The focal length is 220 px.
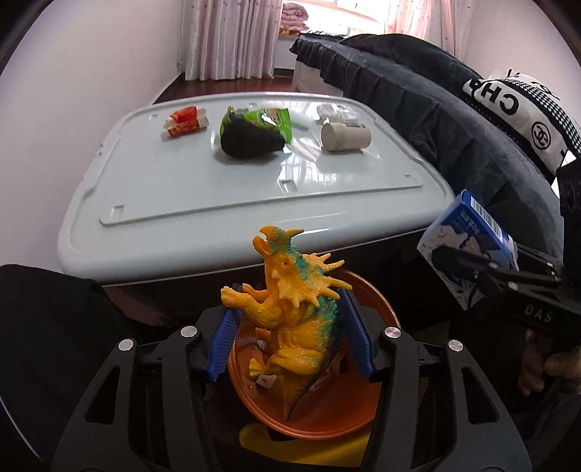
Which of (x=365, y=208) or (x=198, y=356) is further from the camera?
(x=365, y=208)

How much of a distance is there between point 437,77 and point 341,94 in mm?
394

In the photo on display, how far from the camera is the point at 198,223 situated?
0.741ft

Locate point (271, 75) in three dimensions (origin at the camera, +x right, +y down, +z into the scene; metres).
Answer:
(-0.203, -1.515, 1.711)

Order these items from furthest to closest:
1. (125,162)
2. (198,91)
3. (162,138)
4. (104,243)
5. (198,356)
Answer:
(198,91) > (162,138) > (125,162) > (104,243) > (198,356)

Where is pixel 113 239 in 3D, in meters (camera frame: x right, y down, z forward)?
(-0.201, 0.003, 0.193)

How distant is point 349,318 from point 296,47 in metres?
1.57

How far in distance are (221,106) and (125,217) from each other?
1.096 feet

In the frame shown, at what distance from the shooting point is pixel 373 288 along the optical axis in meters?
0.30

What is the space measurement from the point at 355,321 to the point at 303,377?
0.04m

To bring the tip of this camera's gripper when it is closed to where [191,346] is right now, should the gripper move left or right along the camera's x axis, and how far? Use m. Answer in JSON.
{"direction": "left", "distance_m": 0.036}

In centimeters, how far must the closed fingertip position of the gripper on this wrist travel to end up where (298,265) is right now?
4.3

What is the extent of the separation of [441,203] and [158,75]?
1657mm

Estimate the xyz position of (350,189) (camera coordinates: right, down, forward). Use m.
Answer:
(0.079, -0.063, 0.295)

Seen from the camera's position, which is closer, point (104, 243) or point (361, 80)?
point (104, 243)

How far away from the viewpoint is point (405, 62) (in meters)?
0.54

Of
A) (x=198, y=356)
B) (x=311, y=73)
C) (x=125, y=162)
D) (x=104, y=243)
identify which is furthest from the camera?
(x=311, y=73)

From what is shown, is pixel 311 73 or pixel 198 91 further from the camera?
pixel 198 91

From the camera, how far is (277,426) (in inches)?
7.18

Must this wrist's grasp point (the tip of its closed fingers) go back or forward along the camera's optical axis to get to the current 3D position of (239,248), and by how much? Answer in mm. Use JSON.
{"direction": "forward", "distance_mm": 82}

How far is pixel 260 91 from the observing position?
1.50 metres

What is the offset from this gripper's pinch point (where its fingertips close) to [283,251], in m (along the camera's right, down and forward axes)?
(-0.003, -0.028, -0.036)

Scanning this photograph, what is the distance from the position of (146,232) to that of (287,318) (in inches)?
7.83

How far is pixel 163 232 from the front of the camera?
21.0 centimetres

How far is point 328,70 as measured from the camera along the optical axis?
0.72m

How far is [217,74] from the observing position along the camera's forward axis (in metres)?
1.52

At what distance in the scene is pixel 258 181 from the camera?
0.919 ft
